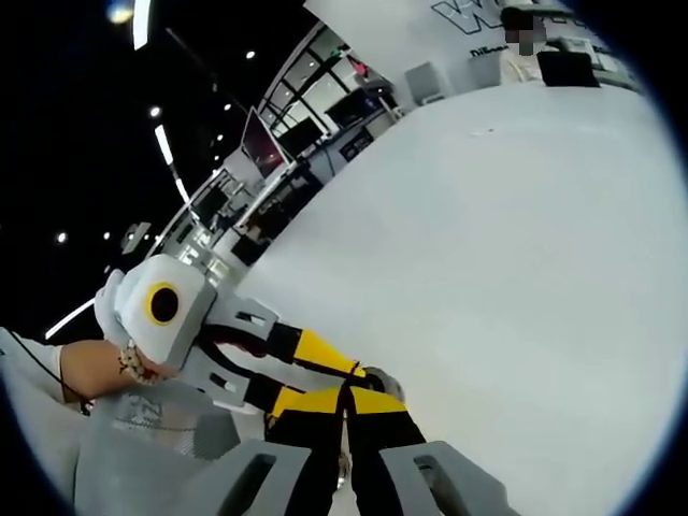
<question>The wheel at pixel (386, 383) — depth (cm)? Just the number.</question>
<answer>12.7</answer>
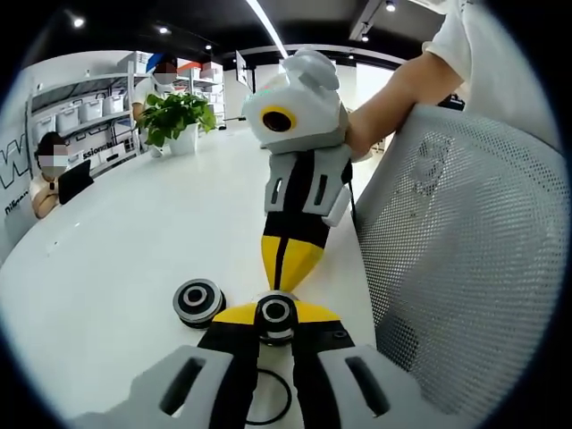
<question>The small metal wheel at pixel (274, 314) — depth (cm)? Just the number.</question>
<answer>12.4</answer>
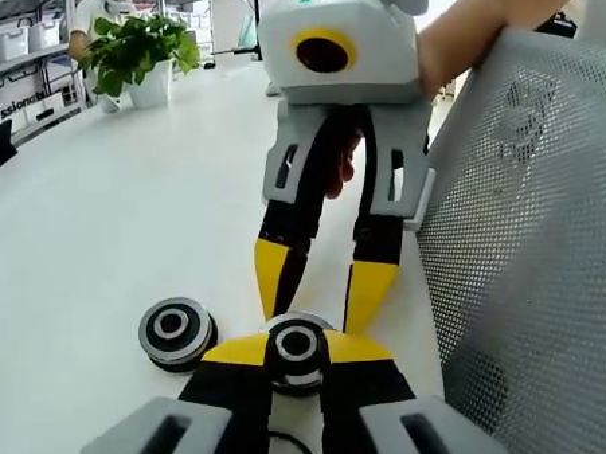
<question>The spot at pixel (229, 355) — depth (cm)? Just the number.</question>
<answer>9.2</answer>
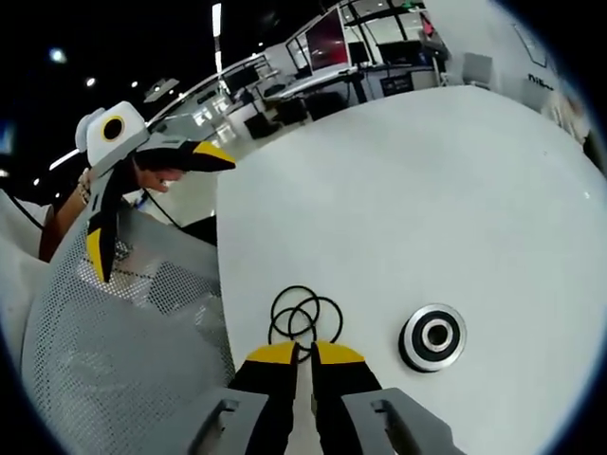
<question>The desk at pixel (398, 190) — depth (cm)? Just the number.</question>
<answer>19.8</answer>
